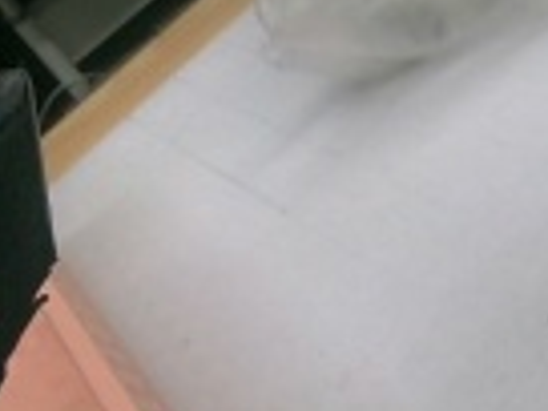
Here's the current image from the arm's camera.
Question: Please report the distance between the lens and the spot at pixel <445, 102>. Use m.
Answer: Approximately 0.320 m.

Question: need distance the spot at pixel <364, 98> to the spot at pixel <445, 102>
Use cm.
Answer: Close to 4.0 cm.

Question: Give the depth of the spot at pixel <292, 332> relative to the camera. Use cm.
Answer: I'd say 28.2 cm.

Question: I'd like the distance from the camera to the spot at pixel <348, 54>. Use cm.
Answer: Approximately 33.2 cm.

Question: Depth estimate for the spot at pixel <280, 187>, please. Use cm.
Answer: Looks like 33.9 cm.

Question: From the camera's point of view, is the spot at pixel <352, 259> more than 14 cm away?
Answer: yes

